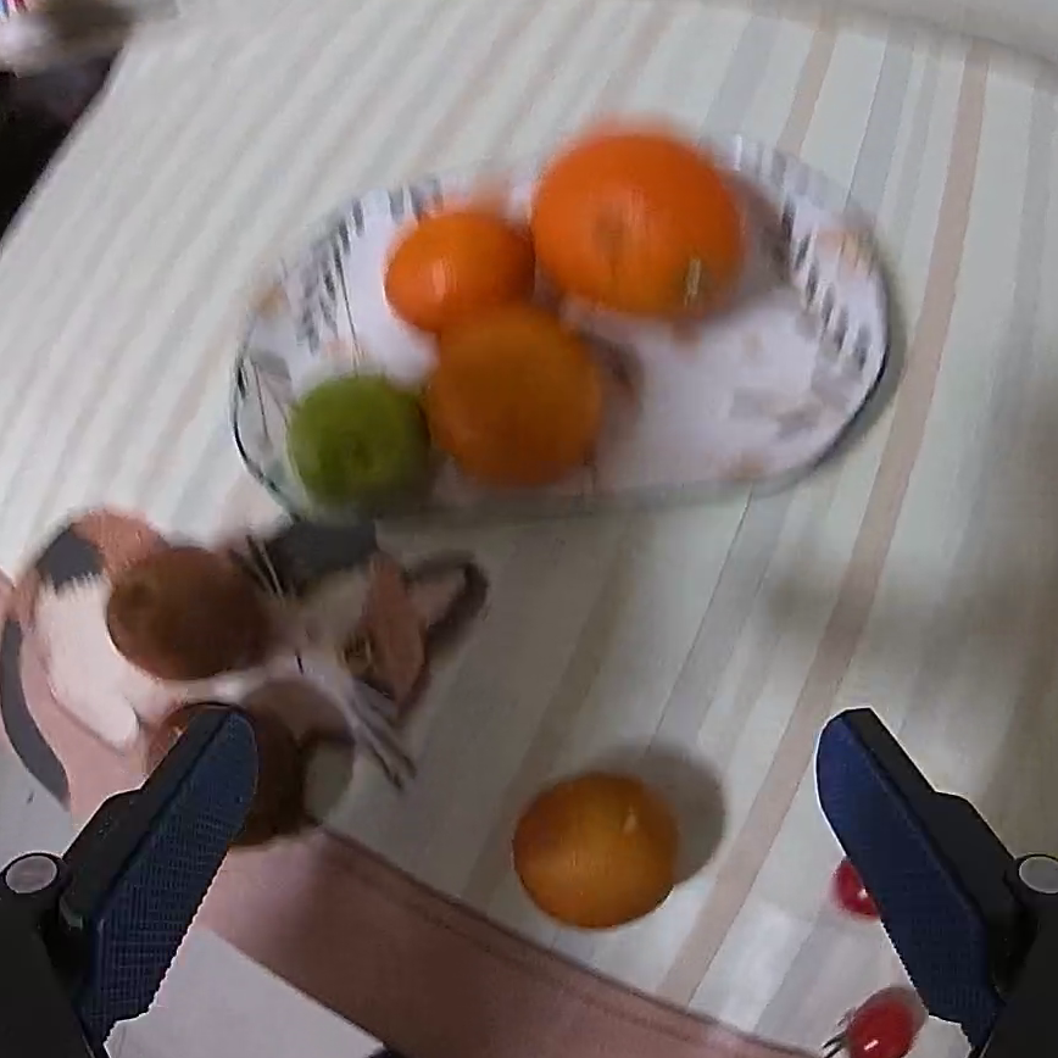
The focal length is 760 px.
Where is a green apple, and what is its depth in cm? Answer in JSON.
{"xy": [357, 432], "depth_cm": 25.9}
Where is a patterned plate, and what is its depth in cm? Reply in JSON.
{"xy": [833, 401], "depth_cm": 25.7}
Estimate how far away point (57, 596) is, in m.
0.355
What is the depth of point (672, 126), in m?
0.333
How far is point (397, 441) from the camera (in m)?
0.263
